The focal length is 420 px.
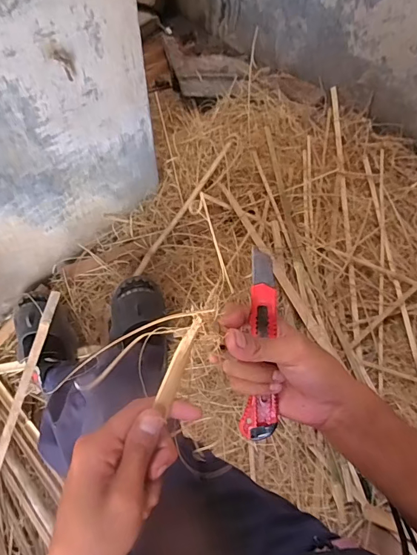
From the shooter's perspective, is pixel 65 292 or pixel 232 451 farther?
pixel 65 292

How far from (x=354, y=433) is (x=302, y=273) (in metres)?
0.729

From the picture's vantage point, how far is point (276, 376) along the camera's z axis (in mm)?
354

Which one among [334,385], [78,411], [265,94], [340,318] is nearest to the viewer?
[334,385]

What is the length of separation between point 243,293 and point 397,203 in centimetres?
51.2

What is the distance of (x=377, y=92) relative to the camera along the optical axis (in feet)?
4.347

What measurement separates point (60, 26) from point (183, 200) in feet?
1.790

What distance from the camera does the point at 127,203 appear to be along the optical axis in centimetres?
114.1

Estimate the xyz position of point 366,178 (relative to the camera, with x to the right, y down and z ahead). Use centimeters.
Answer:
(43.0, -26.5, 124.4)

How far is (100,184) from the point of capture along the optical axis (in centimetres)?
102.1

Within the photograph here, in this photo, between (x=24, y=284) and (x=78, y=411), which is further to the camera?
(x=24, y=284)

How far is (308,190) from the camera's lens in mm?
1222

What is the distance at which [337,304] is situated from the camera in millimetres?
1051

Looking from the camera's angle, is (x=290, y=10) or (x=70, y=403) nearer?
(x=70, y=403)

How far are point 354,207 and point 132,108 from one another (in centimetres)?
64.9

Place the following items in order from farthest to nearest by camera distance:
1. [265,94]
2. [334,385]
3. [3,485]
[265,94] → [3,485] → [334,385]

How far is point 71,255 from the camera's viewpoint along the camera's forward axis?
3.576 feet

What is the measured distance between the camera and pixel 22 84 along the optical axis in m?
0.736

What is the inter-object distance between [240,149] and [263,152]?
0.080 metres

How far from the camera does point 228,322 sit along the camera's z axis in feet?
1.100

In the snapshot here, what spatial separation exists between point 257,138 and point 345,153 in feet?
0.846

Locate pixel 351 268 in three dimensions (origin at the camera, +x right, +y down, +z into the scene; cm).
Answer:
(35.4, -1.5, 110.2)

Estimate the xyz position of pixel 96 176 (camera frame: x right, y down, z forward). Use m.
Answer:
(-0.270, -0.234, 0.994)
